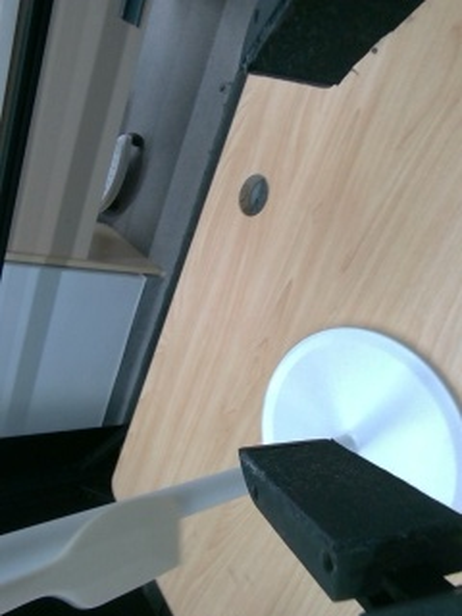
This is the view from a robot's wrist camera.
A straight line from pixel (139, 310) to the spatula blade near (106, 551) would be 151 cm long.
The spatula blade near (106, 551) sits 20 cm from the camera.
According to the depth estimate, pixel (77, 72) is 121 cm from the camera.
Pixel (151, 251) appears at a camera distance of 178 cm.
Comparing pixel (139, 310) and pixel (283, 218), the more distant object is pixel (139, 310).
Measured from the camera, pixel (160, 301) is 169 cm away.
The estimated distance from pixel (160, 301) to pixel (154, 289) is 5 cm.
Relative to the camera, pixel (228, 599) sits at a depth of 49 cm.
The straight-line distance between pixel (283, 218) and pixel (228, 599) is 44 cm.
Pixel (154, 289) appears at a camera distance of 168 cm.
